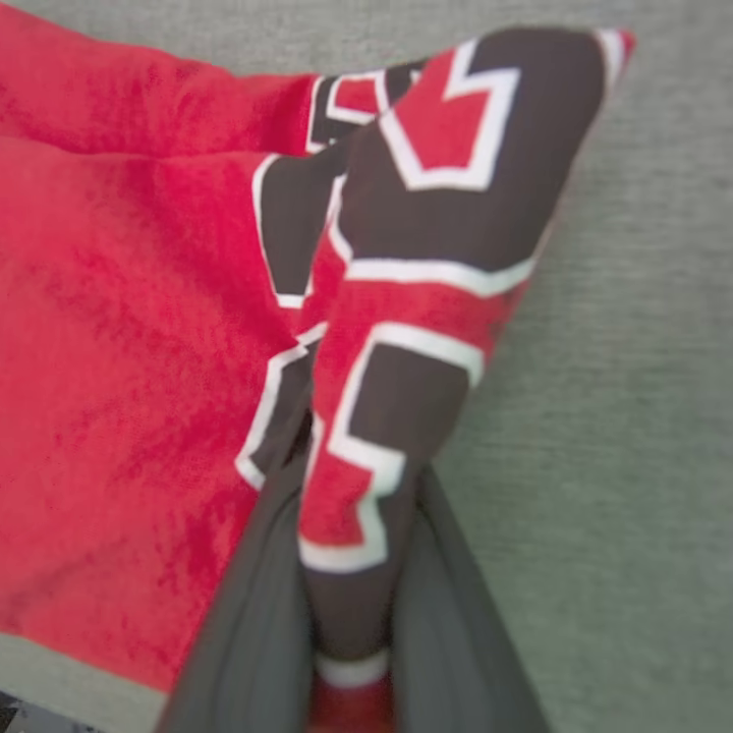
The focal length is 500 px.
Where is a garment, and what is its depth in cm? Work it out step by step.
Location: (68, 271)
Opposite edges: (131, 677), (192, 62)
Size in pixels = sqrt((192 - 131)^2 + (677 - 62)^2) = 618 px
True size: about 16.4 cm
Distance = focal length * true size / size in pixels = 500 * 16.4 / 618 = 13.3 cm
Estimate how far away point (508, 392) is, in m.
0.109
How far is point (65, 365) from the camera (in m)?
0.139
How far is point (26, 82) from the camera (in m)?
0.147
